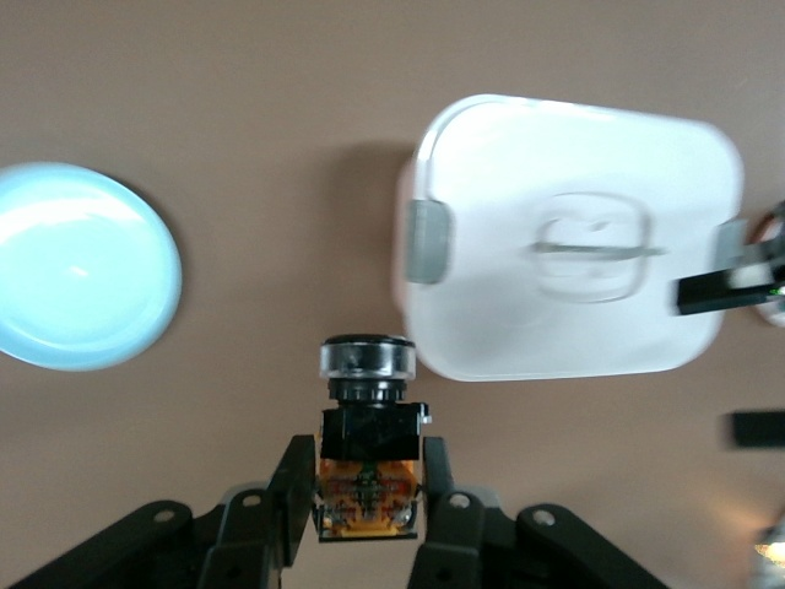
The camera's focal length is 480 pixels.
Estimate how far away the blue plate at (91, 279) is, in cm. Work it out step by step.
Real size ~ 18.4 cm
Edges: (90, 171), (90, 368)
Apparent size = 368 - 171 = 197 px
Distance from the camera = focal length * real size / apparent size = 480 * 18.4 / 197 = 44.8 cm
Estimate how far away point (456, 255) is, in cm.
38.4
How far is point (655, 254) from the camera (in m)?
0.439
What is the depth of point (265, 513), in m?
0.112
